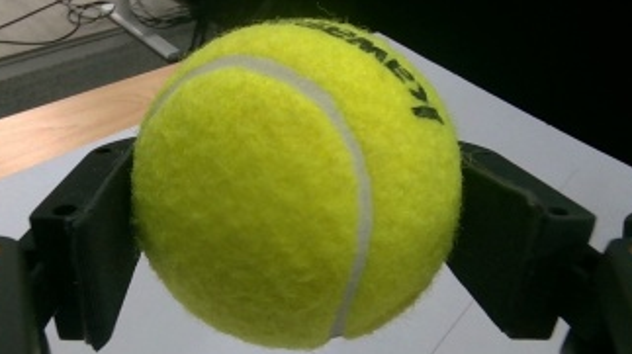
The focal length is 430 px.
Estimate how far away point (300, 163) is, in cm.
7.2
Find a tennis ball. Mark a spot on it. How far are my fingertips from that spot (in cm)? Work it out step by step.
Where the fingertips would meet: at (278, 185), depth ≈ 10.8 cm
Tennis ball: at (296, 178), depth ≈ 7.2 cm
Forward = object depth − fingertip depth = 7.2 − 10.8 = -3.6 cm
Right of the fingertips ≈ 0.1 cm
Down from the fingertips ≈ 0.0 cm
Total distance = √(forward² + right² + down²) = √((-3.6)² + 0.1² + 0.0²) = 3.6 cm
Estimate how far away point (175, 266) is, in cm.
8.6
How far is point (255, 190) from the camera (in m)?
0.074
